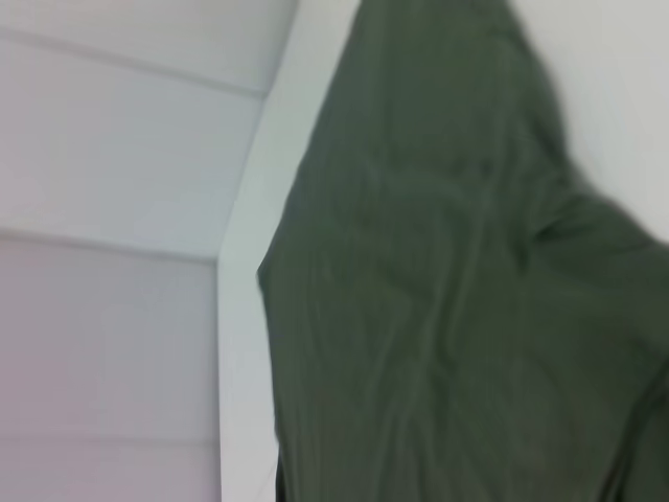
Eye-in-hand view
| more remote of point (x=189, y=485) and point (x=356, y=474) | Point (x=189, y=485). |
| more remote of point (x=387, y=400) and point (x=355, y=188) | Point (x=355, y=188). |
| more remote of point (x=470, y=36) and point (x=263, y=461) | Point (x=263, y=461). |
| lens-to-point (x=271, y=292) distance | 85.4 cm. |
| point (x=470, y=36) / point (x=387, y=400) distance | 26.3 cm. |
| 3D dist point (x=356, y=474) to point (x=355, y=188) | 25.5 cm. |
